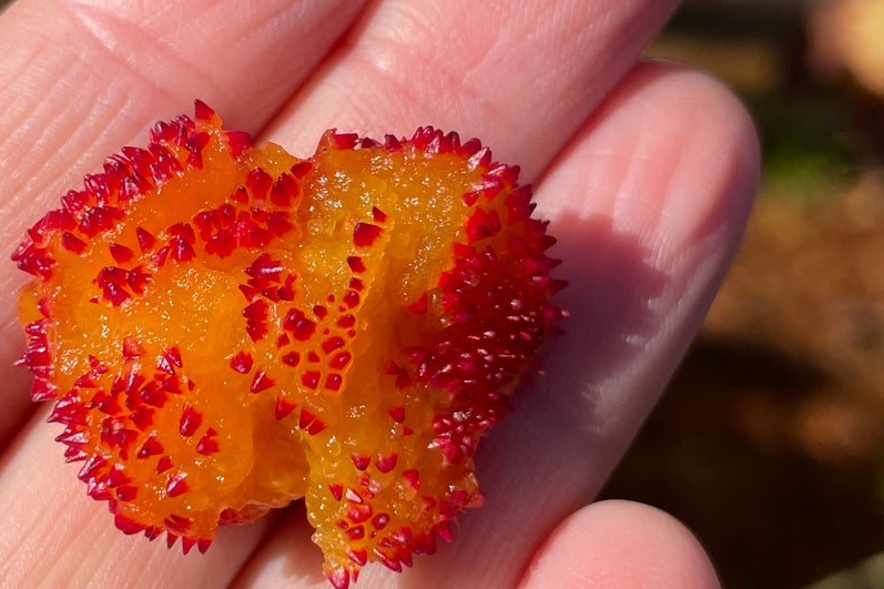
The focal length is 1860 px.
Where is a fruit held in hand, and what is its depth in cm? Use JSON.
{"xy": [286, 329], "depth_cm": 11.3}
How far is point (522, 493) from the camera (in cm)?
12.3
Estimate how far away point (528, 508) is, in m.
0.123
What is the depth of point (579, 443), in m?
0.124
